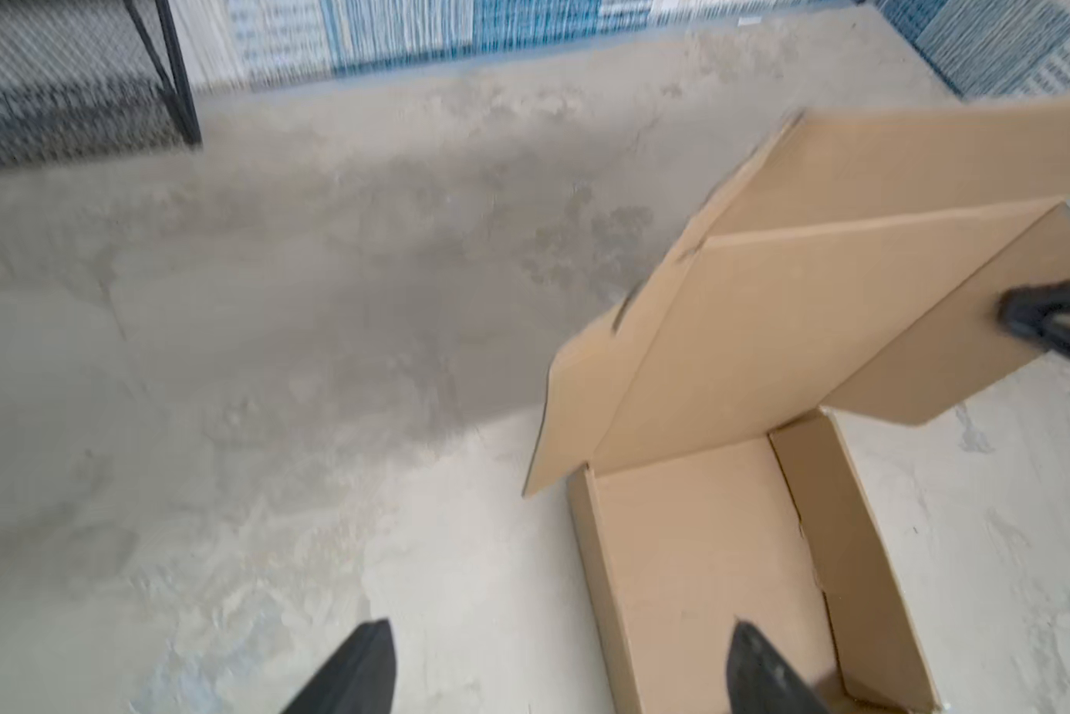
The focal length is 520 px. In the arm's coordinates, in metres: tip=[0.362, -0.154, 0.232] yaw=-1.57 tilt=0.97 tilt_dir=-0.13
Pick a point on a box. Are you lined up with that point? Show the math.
Box: pixel (824, 289)
Going straight down, the gripper lands at: (476, 657)
Gap right in the picture: about 0.111 m
Gap up in the picture: about 0.112 m
Picture right, in the arm's axes = (cos(yaw), sin(yaw)) = (cos(-1.57), sin(-1.57)) = (0.001, -1.000)
Picture up, in the arm's axes = (-sin(yaw), cos(yaw)) = (1.000, 0.001)
Move = gap right * picture right + gap up * picture up = 0.111 * (0.001, -1.000) + 0.112 * (1.000, 0.001) = (0.112, -0.111) m
New position = tip + move = (0.362, -0.154) + (0.112, -0.111) = (0.474, -0.265) m
Length of the move = sqrt(0.112^2 + (-0.111)^2) = 0.158 m
Lined up (within 0.02 m)? 0.158 >= 0.02, so no
